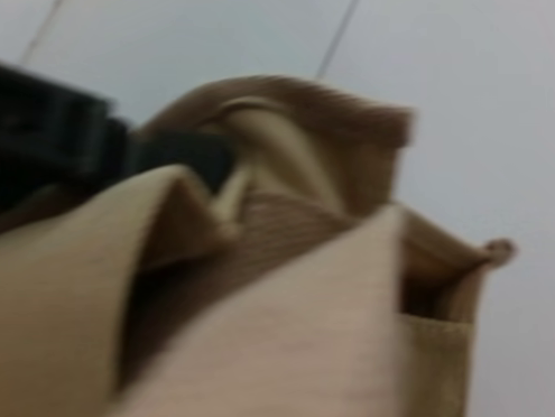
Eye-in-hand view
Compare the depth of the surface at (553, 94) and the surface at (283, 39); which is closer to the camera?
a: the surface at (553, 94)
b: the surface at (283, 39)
a
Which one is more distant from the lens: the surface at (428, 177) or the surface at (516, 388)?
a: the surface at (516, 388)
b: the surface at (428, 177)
b
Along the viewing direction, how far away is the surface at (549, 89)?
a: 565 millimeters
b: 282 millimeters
a
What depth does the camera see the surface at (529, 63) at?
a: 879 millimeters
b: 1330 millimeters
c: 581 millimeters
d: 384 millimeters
c
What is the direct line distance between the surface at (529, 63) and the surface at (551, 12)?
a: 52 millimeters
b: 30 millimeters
a
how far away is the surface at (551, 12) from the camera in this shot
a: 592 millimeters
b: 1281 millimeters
a
